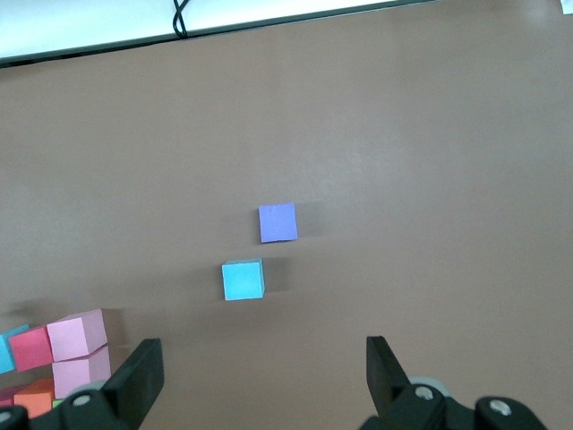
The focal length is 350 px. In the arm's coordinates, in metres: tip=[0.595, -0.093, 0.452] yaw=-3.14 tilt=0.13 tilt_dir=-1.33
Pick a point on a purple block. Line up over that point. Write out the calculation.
Purple block: pixel (277, 219)
Spot straight below the gripper: (288, 252)
Error right in the image ~ -0.014 m
Error up in the image ~ 0.060 m
Image right, in the arm's axes = (cos(yaw), sin(yaw)) = (cos(-3.14), sin(-3.14)) = (-1.000, -0.002)
Image up, in the arm's axes = (-sin(yaw), cos(yaw)) = (0.002, -1.000)
Move = error right * image right + error up * image up = -0.014 * (-1.000, -0.002) + 0.060 * (0.002, -1.000) = (0.014, -0.060) m
New position = tip + move = (0.595, -0.093) + (0.014, -0.060) = (0.609, -0.153) m
Length of the move = sqrt(0.014**2 + (-0.060)**2) = 0.062 m
Lined up before the move (within 0.02 m)? 0.062 >= 0.02, so no
